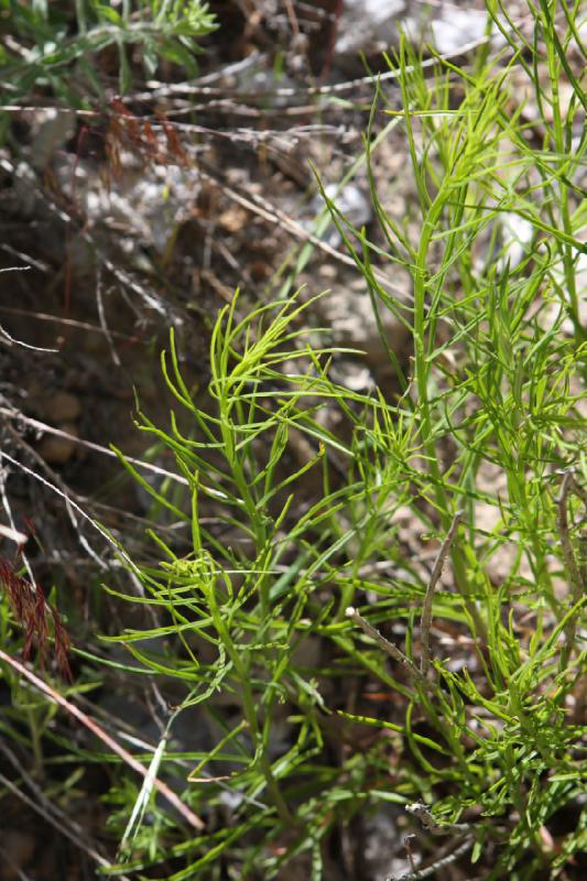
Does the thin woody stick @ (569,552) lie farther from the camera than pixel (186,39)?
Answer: No.
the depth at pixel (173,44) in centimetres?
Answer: 78.8
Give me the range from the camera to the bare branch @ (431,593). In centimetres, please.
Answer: 57.5
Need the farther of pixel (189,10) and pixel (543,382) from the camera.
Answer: pixel (189,10)
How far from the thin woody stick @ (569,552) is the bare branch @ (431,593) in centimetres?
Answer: 6.8
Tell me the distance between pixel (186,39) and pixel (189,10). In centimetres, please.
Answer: 1.6
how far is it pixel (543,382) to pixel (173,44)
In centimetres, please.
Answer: 30.4
